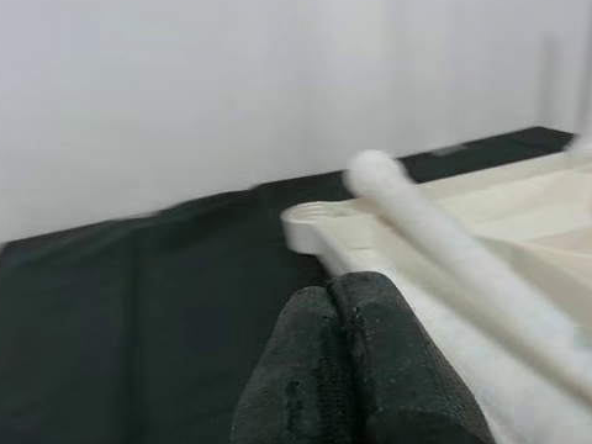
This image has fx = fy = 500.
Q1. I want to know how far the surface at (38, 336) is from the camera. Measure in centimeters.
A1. That's 41.2 cm.

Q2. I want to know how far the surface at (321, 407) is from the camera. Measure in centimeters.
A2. That's 6.0 cm.

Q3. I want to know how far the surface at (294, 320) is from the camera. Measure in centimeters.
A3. That's 7.8 cm.

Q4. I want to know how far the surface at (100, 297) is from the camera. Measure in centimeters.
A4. That's 46.0 cm.

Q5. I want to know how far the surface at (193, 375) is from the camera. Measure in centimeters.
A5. That's 33.6 cm.

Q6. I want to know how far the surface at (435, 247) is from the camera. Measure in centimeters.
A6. That's 36.4 cm.

